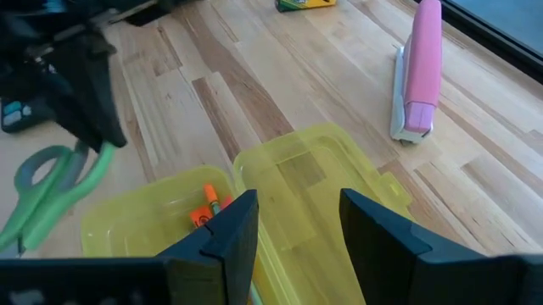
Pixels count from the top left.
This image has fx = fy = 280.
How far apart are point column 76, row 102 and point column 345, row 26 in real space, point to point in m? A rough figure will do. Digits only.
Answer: 0.41
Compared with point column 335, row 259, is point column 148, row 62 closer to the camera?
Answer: No
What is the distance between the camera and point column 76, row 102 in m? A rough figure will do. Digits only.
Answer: 0.19
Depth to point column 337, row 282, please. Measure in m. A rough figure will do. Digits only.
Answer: 0.25
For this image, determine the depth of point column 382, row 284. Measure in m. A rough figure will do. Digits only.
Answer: 0.07
